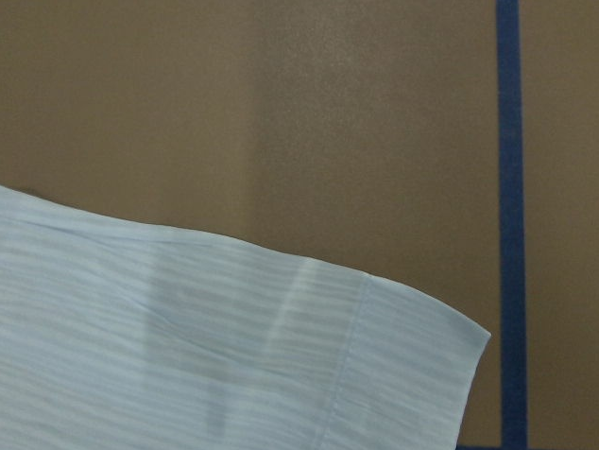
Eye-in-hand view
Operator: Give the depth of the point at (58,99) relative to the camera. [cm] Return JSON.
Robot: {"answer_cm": 19.9}
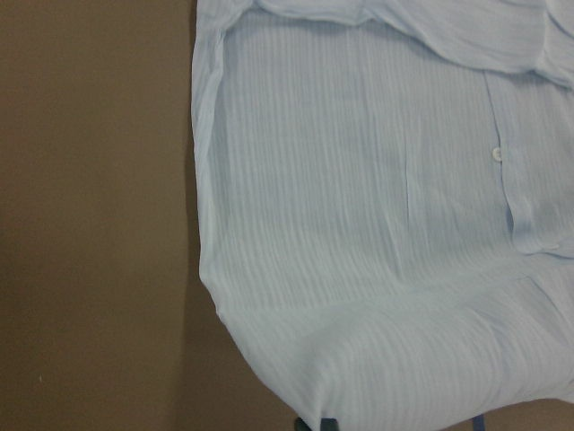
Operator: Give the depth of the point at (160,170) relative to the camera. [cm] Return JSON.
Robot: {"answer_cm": 29.1}
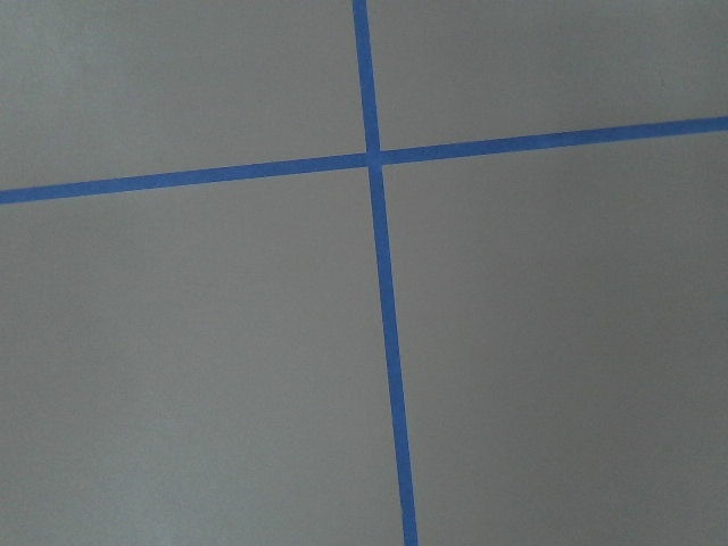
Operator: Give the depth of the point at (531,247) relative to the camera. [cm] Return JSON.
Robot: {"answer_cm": 37.4}
